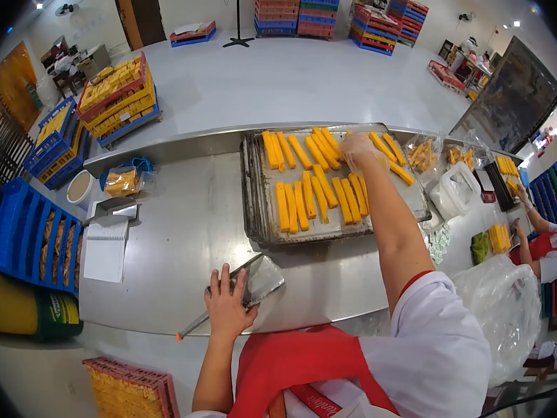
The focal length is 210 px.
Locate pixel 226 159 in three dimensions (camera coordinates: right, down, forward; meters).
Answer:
(-0.181, -0.173, 0.714)

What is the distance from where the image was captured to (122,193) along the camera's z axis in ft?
1.974

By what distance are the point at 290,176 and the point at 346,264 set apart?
29.7cm

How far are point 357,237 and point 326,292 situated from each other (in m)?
0.184

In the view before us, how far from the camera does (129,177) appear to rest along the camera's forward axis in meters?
0.603

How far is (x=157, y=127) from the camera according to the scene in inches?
72.46

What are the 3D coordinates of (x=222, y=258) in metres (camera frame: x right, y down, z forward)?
(-0.160, 0.140, 0.581)

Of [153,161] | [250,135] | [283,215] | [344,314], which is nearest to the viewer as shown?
[283,215]

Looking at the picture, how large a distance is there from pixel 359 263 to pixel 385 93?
266.2cm

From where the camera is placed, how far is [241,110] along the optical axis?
208.8 cm

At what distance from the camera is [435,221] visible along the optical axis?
2.168ft

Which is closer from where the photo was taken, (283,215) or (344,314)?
(283,215)

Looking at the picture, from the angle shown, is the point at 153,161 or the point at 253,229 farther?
the point at 153,161

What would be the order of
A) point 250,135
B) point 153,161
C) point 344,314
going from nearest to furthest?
point 344,314, point 250,135, point 153,161

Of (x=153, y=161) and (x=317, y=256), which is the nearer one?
(x=317, y=256)

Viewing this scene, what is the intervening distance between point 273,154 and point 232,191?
191 mm

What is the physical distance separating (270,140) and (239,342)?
0.810 meters

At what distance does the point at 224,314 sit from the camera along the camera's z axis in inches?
16.09

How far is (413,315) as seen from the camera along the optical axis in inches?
7.92

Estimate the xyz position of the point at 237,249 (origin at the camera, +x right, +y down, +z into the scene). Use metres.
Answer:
(-0.115, 0.113, 0.590)

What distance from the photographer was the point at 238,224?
24.20 inches

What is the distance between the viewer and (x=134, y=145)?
176.8 centimetres

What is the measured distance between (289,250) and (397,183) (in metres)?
0.374
